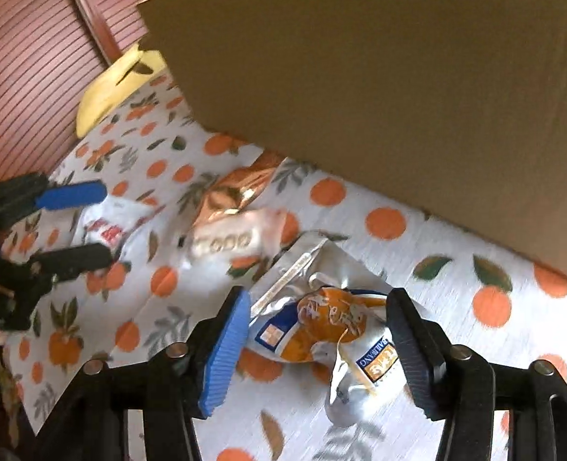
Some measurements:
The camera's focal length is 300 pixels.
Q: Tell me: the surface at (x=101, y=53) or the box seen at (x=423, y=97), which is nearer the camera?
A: The box seen at (x=423, y=97), it seems.
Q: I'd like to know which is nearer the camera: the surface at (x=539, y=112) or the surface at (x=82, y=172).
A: That's the surface at (x=539, y=112).
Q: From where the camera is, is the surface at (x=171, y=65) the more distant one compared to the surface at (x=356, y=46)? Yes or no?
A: yes
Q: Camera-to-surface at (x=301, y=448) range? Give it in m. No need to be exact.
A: Looks like 0.10 m.
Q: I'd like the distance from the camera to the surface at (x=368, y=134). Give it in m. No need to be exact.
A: Looks like 0.13 m.
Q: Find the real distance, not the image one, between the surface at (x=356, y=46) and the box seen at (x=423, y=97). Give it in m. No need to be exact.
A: Approximately 0.03 m.
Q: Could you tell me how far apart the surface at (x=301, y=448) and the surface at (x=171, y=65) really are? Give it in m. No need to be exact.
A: It's about 0.24 m.
